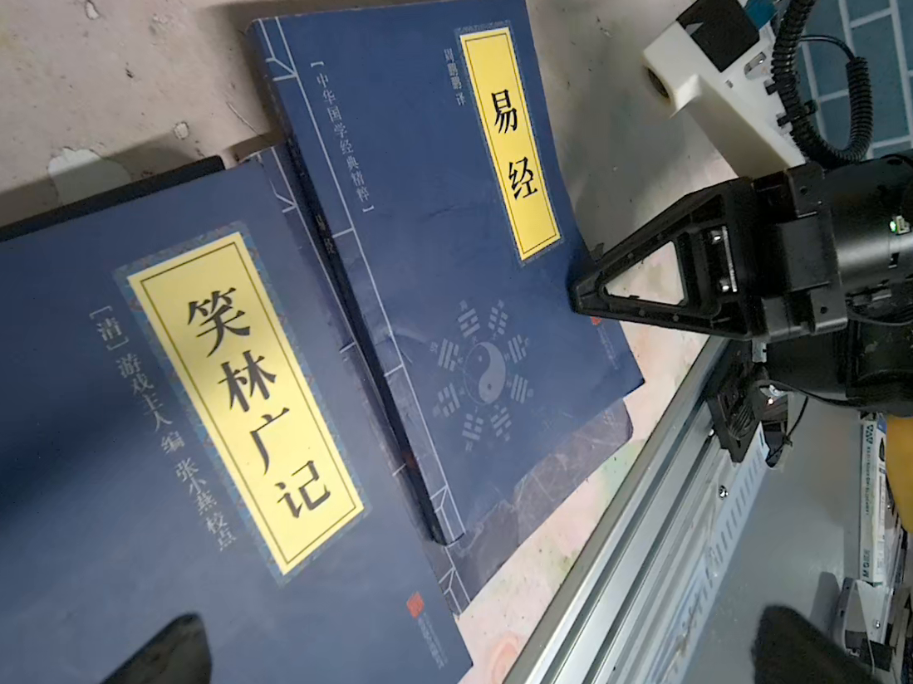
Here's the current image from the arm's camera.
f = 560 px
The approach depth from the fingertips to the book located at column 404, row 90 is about 6.1 inches.
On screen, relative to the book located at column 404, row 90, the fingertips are lower.
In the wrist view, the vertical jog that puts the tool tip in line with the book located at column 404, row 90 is 2.5 inches up.
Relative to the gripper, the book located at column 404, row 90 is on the left.
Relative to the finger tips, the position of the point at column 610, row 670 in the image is lower.
